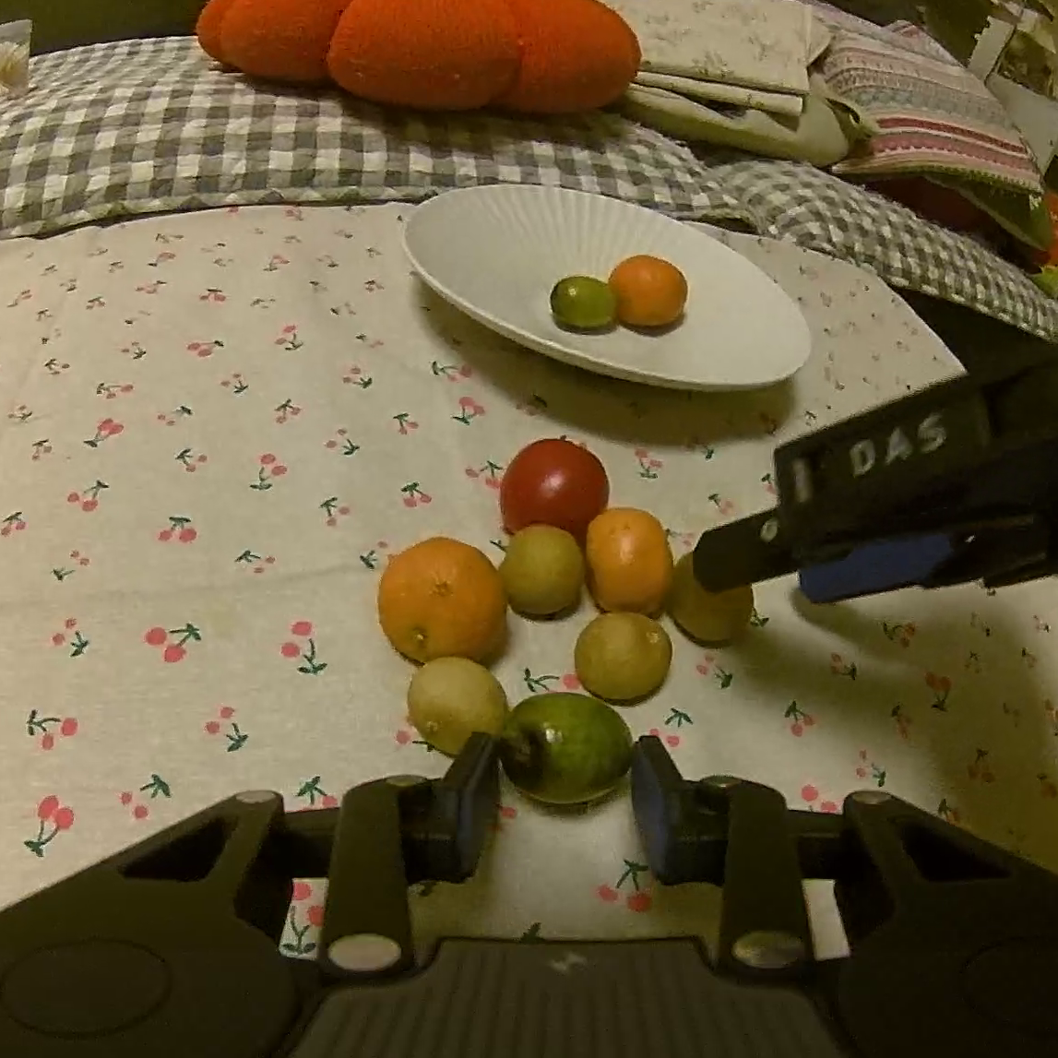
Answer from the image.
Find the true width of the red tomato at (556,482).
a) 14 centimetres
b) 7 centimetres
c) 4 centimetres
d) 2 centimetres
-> c
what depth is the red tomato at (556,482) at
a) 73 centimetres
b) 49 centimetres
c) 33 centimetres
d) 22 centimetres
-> d
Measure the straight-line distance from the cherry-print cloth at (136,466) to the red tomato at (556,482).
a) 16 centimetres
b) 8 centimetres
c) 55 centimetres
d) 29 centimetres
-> a
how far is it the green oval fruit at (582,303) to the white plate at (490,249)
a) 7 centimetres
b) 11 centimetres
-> a
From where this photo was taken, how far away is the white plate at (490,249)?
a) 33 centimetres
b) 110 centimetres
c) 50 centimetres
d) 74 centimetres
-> a
